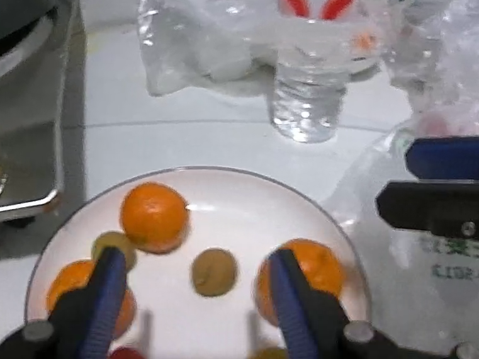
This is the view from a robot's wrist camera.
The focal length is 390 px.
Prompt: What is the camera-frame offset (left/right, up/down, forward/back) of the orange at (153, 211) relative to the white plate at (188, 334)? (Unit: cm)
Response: 2.0cm left, 6.3cm up, 2.2cm forward.

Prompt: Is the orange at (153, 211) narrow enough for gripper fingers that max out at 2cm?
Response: No.

